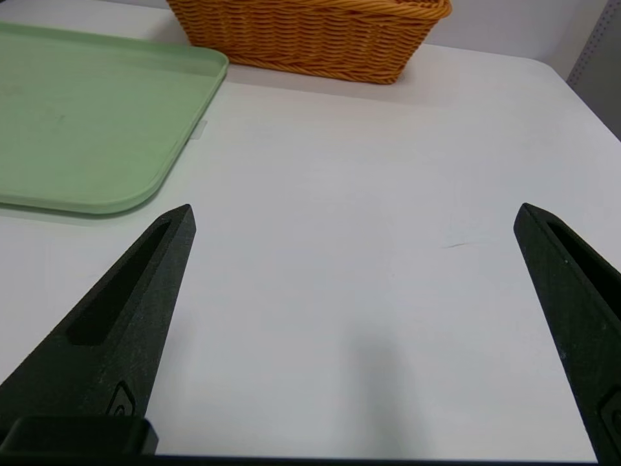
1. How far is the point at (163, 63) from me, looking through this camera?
The depth is 430 mm.
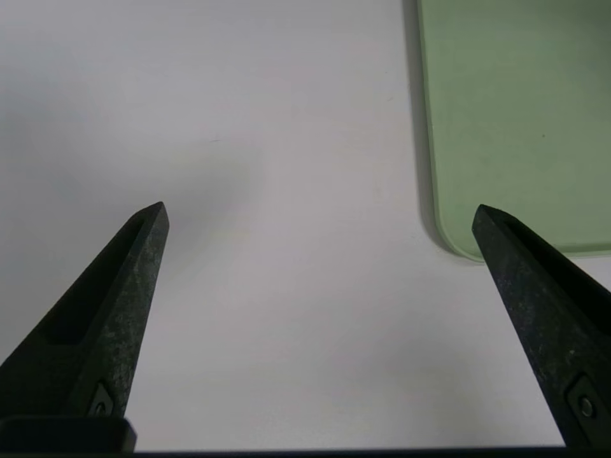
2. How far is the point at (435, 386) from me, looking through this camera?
The depth is 279 mm.
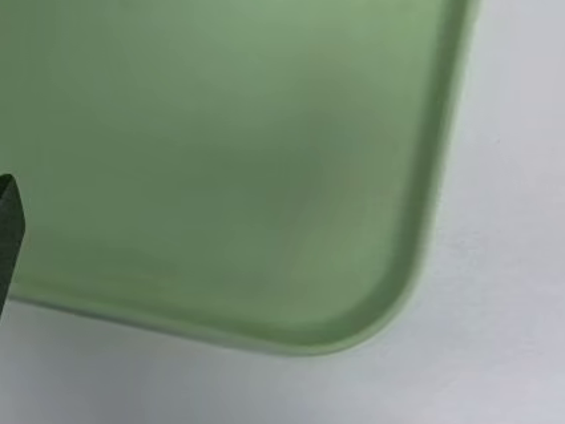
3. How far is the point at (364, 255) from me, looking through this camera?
The depth is 257 mm.
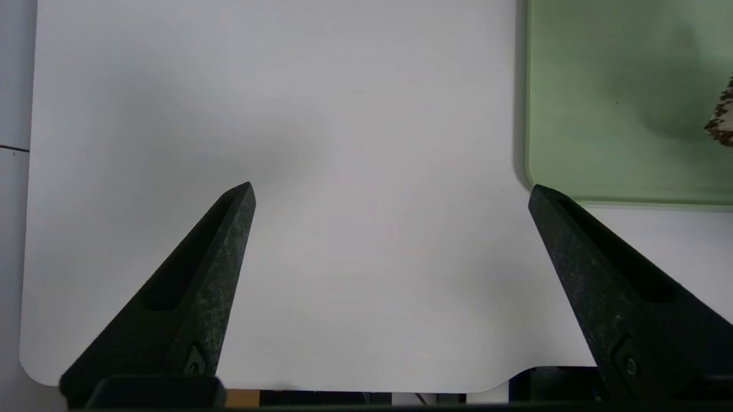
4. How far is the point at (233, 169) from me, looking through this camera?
The depth is 319 mm.
